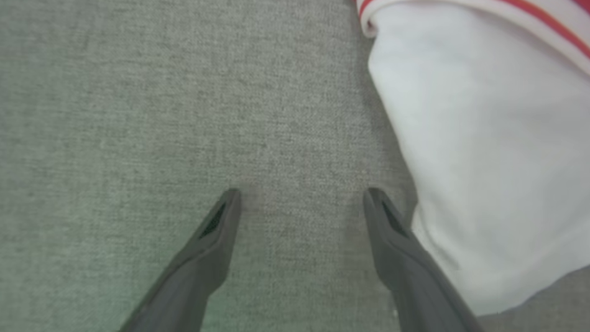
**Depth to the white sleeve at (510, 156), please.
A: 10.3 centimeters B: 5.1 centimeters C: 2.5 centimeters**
A

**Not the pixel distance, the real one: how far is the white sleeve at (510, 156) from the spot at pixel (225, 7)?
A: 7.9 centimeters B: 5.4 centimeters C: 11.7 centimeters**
C

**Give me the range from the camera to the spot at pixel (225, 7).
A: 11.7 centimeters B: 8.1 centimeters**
A

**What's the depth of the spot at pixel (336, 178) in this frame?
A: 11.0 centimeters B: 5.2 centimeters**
A

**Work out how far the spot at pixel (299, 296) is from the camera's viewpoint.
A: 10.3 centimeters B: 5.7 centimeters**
A

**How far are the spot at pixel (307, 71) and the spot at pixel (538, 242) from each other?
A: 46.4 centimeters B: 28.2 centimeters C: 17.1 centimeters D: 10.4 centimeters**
D

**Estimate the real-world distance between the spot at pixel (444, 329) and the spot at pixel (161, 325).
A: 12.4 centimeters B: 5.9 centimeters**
B

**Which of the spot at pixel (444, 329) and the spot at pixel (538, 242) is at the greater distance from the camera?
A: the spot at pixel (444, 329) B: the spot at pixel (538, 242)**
B

